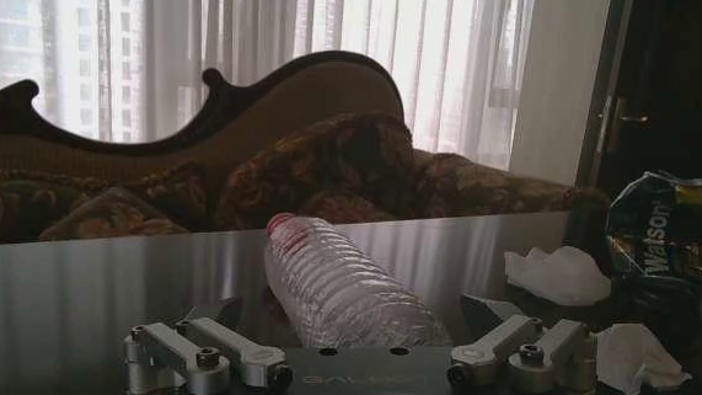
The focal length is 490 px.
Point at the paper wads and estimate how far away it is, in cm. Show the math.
Location: (561, 276)
Edges: (558, 249), (558, 305)
Size in pixels = 305 − 249 = 56 px
Real size ≈ 4.4 cm
Depth = focal length × real size / size in pixels = 490 × 4.4 / 56 = 38.5 cm
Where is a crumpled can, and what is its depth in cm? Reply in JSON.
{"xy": [652, 231], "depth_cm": 43.6}
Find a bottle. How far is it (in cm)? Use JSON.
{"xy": [338, 289], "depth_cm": 24.4}
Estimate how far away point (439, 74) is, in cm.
277.8
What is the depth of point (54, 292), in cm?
32.8
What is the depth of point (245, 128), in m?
1.696
